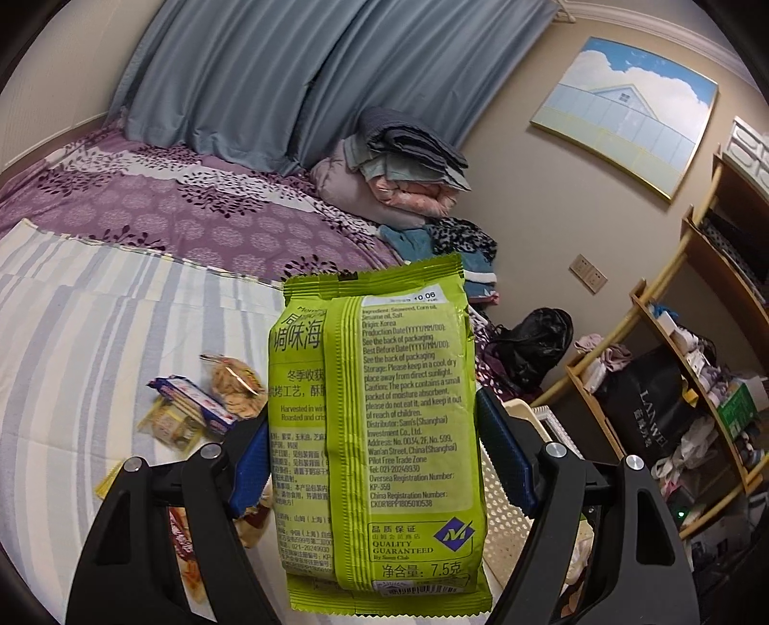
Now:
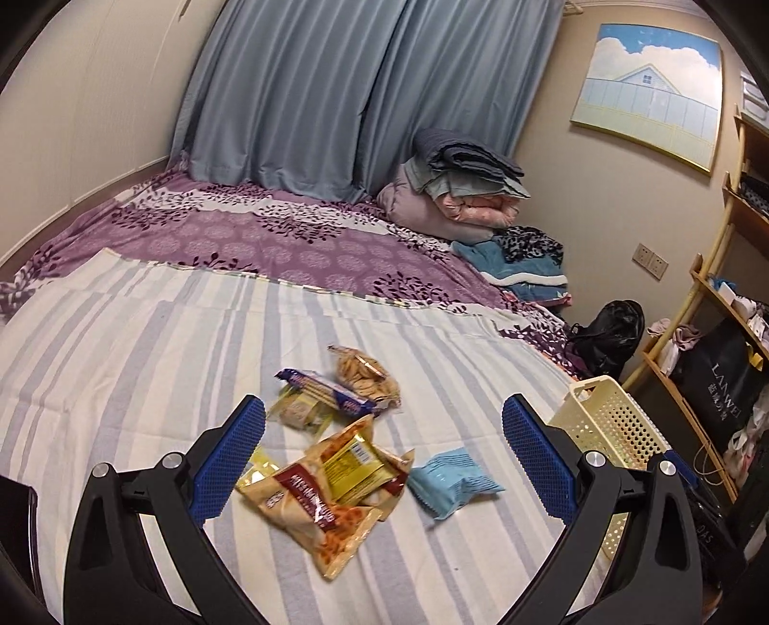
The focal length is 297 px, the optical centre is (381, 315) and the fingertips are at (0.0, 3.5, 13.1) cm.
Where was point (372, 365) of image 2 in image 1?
[244, 378]
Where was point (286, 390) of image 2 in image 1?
[158, 399]
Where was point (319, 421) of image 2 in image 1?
[189, 436]
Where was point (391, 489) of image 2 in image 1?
[252, 522]
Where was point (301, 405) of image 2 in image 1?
[169, 420]
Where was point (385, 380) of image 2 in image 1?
[257, 397]
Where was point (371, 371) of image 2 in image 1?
[243, 386]
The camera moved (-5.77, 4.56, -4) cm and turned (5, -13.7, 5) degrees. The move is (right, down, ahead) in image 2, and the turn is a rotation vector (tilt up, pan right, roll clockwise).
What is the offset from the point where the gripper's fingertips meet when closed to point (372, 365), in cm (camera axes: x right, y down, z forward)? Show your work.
Match in image 1: (244, 378)
Lens distortion: too large to triangulate
Depth by eye ~ 35.3 cm
Right of the camera = (x - centre x) * depth / focal length = (372 - 381) * 35.3 / 297 = -1.1 cm
Down from the camera = (y - centre y) * depth / focal length = (365 - 315) * 35.3 / 297 = 5.9 cm
From the fingertips = (right, down, depth) - fingertips = (-1.1, 5.9, 35.3) - (0.0, 3.5, 13.1) = (-1.1, 2.4, 22.2) cm
Between the fingers? no
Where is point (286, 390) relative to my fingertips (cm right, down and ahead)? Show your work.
Match in image 1: (158, 399)
Lens distortion: too large to triangulate
Depth by eye ~ 33.2 cm
Right of the camera ~ -11.3 cm
Down from the camera ~ 8.8 cm
From the fingertips = (right, down, depth) - fingertips = (-11.3, 8.8, 33.2) - (0.0, 3.5, 13.1) = (-11.3, 5.3, 20.1) cm
Between the fingers? no
